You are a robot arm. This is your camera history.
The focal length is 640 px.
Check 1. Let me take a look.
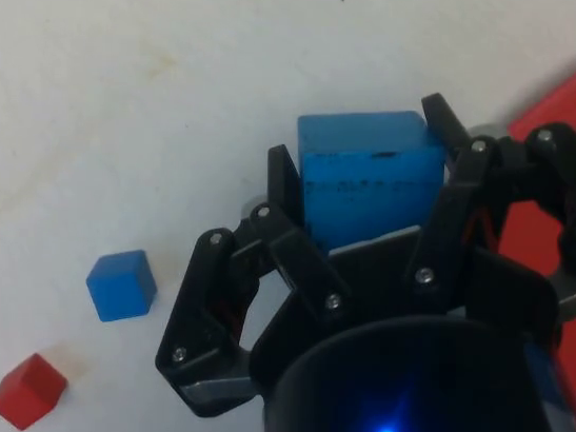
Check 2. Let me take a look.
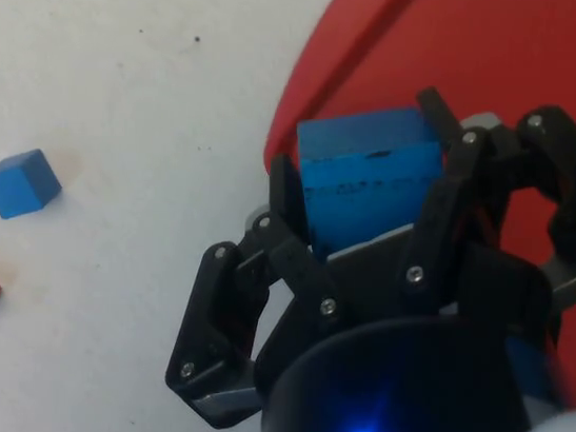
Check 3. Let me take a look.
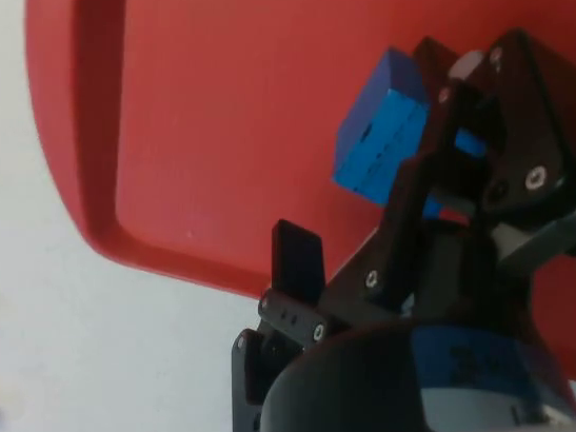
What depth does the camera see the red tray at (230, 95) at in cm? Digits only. 31.9
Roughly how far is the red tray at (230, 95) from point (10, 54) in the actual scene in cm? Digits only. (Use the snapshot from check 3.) 11.3
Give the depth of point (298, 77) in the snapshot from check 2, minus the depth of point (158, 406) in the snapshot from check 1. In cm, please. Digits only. -8.8
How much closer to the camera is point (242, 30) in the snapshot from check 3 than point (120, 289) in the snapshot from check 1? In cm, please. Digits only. 5.8
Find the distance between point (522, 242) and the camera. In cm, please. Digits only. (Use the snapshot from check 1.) 37.9
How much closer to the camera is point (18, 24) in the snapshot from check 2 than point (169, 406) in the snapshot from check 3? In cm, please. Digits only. 10.8
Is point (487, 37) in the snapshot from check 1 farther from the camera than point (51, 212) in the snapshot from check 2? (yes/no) No
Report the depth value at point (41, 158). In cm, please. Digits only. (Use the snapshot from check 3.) 35.7
